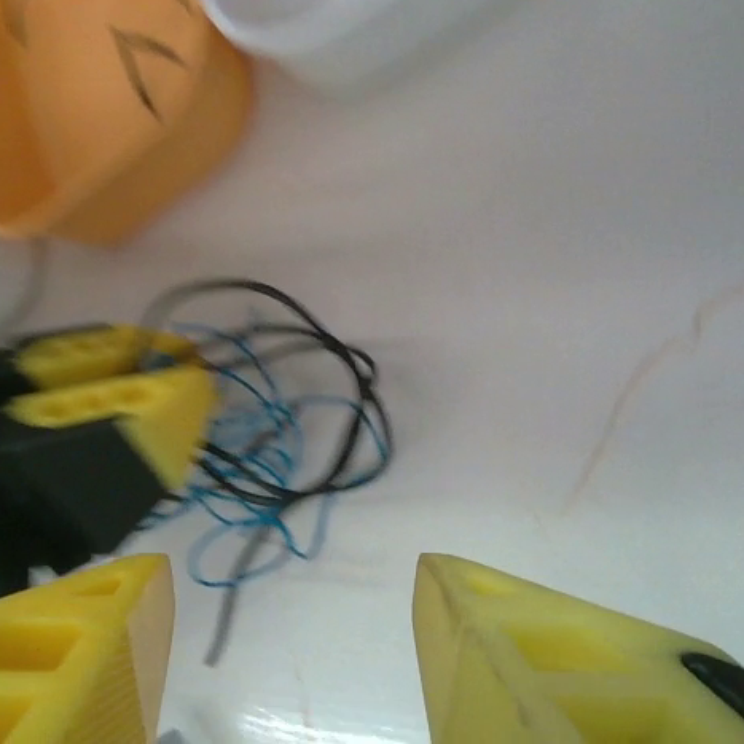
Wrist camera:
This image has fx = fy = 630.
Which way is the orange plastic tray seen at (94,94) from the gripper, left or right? Left
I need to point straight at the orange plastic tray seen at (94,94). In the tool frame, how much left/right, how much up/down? Left by 0.122 m and up by 0.047 m
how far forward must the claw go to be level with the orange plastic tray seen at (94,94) 0.347 m
